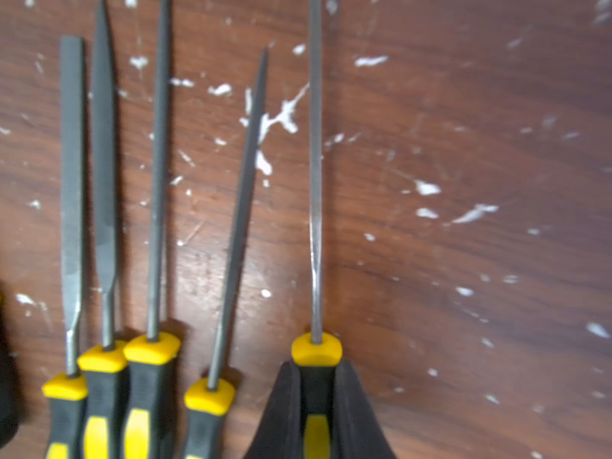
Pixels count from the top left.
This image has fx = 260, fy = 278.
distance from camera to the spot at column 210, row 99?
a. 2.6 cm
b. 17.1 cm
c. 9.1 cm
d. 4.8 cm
c
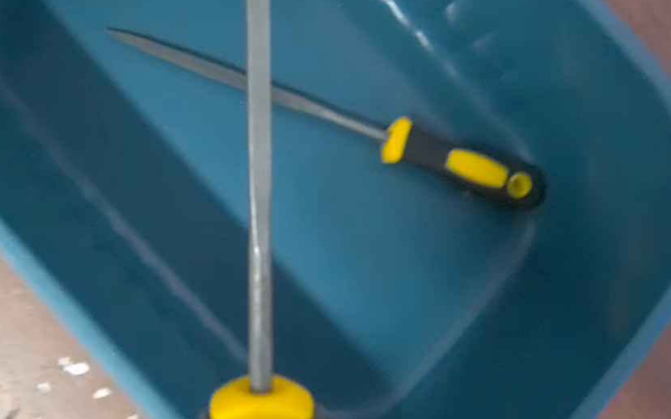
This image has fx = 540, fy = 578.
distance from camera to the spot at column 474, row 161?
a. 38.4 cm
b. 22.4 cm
b
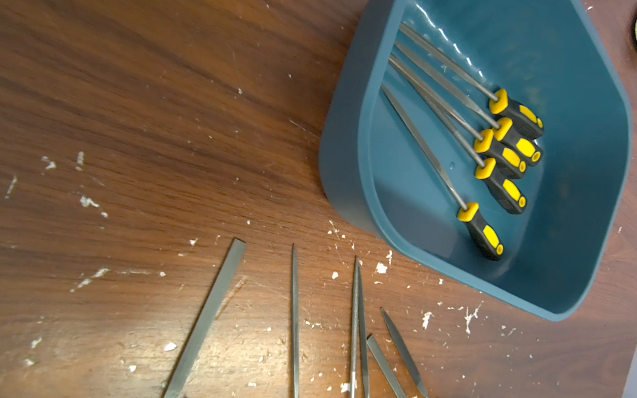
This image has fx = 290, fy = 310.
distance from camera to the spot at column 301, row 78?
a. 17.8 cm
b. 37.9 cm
a
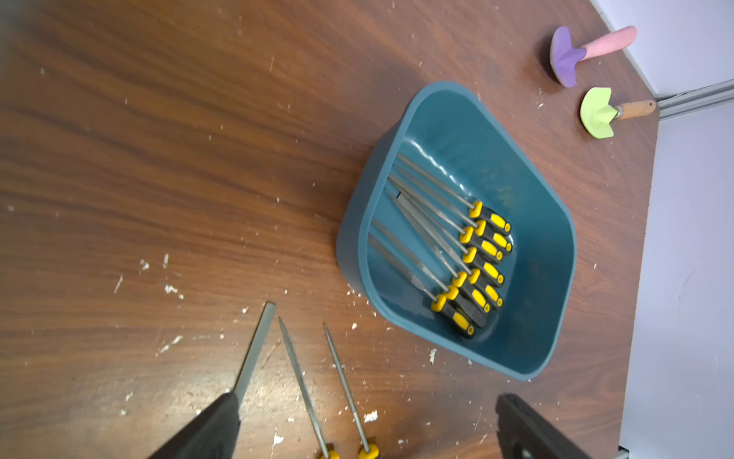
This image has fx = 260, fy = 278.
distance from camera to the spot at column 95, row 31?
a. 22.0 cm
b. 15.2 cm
b
